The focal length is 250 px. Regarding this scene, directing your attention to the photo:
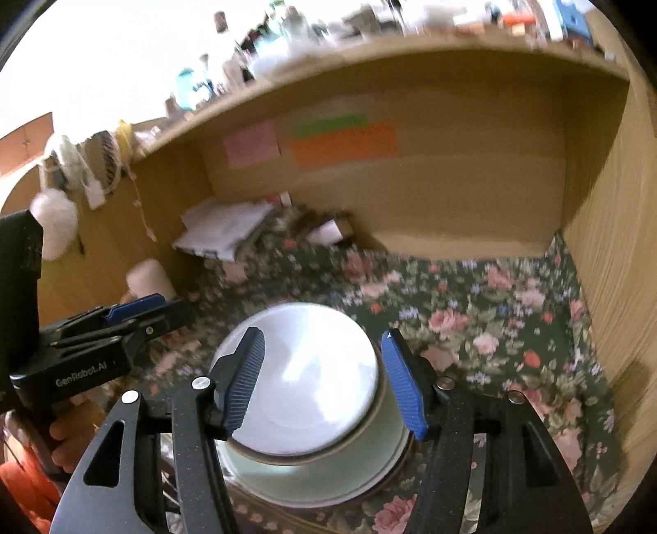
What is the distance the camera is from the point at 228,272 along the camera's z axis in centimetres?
47.7

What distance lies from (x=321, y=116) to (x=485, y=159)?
0.978 ft

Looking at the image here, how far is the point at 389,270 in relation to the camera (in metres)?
0.47

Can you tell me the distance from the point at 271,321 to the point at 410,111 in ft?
1.25

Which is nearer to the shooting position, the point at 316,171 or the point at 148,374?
the point at 148,374

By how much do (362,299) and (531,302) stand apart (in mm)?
283

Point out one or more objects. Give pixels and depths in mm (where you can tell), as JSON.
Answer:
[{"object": "wooden side wall", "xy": [607, 247]}, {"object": "white bowl", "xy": [312, 382]}, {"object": "pale green plate", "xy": [312, 477], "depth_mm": 164}]

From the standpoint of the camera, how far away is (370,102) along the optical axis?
0.35m

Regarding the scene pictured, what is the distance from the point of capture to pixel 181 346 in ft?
1.25

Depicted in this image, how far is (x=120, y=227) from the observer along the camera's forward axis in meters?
0.38

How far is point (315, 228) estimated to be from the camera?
17.88 inches

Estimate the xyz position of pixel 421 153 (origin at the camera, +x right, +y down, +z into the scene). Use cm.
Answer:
(16.8, -20.0, 37.1)

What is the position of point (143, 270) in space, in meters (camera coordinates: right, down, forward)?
(-0.322, -0.003, 0.379)

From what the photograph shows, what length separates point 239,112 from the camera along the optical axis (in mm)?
295

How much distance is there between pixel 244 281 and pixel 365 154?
33.1 centimetres

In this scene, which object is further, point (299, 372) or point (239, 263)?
point (239, 263)

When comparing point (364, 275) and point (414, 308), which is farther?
point (364, 275)

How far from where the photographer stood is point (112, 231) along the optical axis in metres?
0.36
